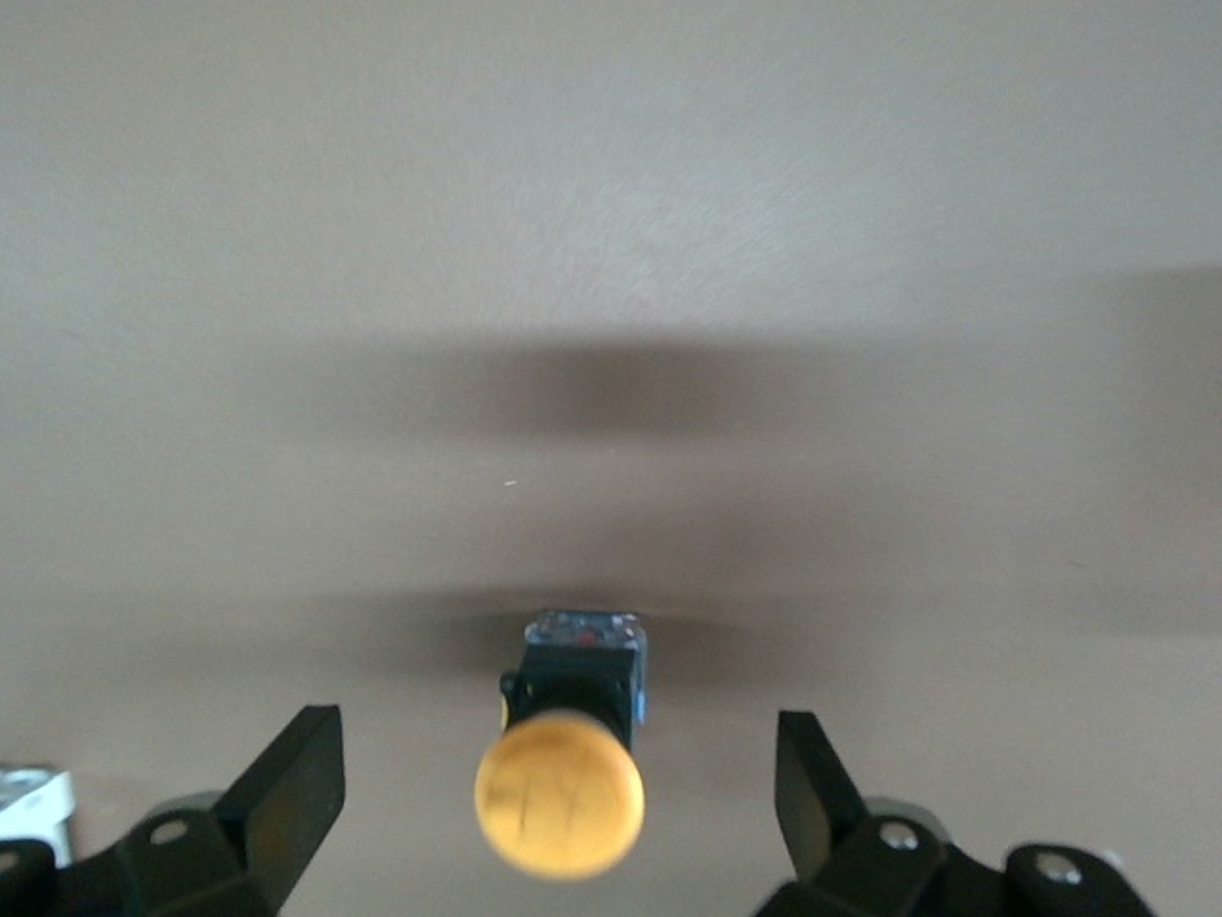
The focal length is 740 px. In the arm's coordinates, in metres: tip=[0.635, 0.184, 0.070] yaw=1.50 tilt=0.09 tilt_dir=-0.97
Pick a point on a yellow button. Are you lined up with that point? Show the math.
Yellow button: at (566, 767)
Spot straight below the gripper: (567, 727)
Offset right in the picture: about 0.000 m
Offset up in the picture: about -0.006 m
Picture right, in the arm's axes = (cos(yaw), sin(yaw)) = (cos(1.50), sin(1.50)) = (0.071, 0.997)
Picture up, in the arm's axes = (-sin(yaw), cos(yaw)) = (-0.997, 0.071)
Move = offset right * picture right + offset up * picture up = 0.000 * (0.071, 0.997) + (-0.006) * (-0.997, 0.071) = (0.006, 0.000) m
Target = tip + move = (0.635, 0.184) + (0.006, 0.000) = (0.641, 0.184) m
Length of the move = sqrt(0.006^2 + 0.000^2) = 0.006 m
Lined up (within 0.02 m)? 0.006 < 0.02, so yes
